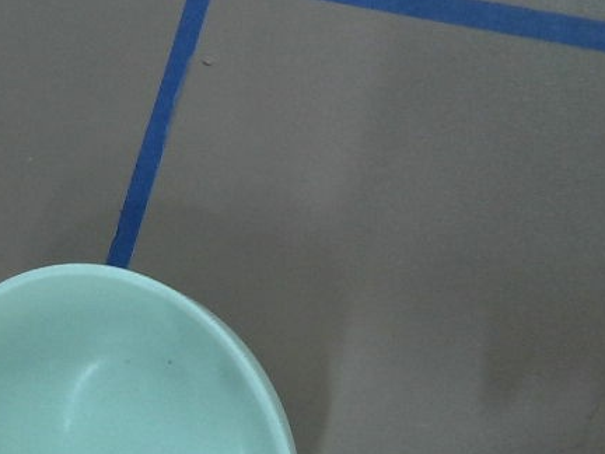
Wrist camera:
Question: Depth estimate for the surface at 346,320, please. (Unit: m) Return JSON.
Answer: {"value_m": 0.234}

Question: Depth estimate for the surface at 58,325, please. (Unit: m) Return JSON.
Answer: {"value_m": 0.220}

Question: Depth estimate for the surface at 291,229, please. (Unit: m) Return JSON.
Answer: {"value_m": 0.240}

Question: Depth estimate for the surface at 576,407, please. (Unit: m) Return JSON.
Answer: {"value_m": 0.217}

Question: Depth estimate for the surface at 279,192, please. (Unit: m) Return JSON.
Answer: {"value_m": 0.241}

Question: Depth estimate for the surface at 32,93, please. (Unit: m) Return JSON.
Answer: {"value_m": 0.267}

